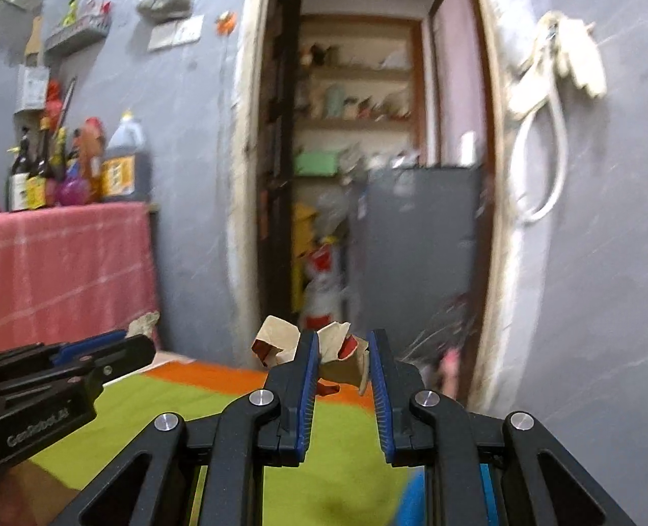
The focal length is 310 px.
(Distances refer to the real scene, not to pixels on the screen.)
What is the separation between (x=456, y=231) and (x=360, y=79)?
1406 millimetres

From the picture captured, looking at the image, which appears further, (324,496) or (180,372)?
(180,372)

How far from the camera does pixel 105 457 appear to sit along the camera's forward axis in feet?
0.703

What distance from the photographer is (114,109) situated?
2.262 ft

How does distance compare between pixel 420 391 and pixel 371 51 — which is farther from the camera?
pixel 371 51

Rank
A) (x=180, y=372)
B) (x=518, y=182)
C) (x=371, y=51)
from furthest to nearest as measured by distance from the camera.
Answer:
(x=371, y=51) > (x=518, y=182) > (x=180, y=372)

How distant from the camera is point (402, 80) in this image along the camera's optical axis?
6.075 ft

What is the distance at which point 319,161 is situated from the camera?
1.816 metres

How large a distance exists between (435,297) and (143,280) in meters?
0.995

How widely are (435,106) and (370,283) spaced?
4.292ft

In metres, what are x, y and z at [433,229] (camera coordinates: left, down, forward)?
(-0.406, -0.124, 1.108)

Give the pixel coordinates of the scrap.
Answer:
(142, 322)

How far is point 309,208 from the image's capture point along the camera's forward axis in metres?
1.715

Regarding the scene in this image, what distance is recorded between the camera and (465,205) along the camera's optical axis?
3.572 feet

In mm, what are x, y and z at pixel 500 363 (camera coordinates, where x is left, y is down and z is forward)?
(-529, 309, 803)

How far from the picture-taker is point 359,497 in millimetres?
205

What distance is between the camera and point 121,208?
1.886ft
